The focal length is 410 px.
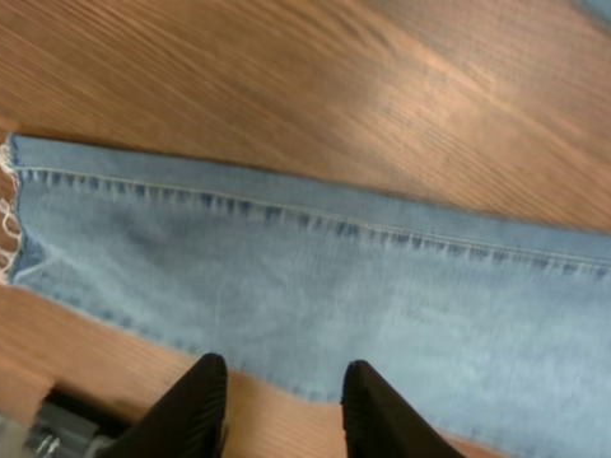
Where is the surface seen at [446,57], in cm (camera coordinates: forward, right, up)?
(24.3, 8.1, 9.9)

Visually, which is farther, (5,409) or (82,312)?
(5,409)

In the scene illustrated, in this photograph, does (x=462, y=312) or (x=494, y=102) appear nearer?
(x=494, y=102)

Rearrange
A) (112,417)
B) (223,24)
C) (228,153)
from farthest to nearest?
(112,417), (228,153), (223,24)

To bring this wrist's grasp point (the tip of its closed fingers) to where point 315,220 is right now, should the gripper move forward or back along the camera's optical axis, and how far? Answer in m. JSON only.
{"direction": "forward", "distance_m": 0.185}

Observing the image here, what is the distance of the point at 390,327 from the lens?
0.305 metres

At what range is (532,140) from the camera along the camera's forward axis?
256mm

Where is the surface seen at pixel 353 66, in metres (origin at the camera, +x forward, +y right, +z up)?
(0.246, 0.028, 0.096)

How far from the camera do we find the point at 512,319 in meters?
0.299

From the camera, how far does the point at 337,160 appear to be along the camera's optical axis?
0.266m

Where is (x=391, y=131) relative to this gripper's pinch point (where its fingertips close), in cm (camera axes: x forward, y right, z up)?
(16.3, 5.8, 9.4)

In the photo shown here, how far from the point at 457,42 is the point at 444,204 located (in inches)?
3.80

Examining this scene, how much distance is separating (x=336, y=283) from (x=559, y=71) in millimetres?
186

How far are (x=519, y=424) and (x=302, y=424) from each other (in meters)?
0.172

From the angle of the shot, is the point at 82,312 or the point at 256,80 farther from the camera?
the point at 82,312

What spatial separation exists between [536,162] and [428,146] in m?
0.067

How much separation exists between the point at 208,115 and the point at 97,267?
0.143 meters

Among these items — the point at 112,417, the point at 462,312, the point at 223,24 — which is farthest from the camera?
the point at 112,417

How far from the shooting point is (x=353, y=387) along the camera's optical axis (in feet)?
0.283

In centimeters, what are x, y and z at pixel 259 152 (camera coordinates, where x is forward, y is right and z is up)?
(26.6, -3.0, 5.0)

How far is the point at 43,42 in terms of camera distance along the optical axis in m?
0.248

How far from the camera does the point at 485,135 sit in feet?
0.841

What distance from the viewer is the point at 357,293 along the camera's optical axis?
0.974 feet

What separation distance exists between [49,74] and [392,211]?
23.8cm

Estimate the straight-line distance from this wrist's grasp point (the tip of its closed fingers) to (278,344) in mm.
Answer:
227

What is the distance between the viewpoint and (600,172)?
0.856ft

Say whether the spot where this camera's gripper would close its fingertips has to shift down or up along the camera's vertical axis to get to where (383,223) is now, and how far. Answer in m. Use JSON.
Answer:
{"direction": "up", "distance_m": 0.038}
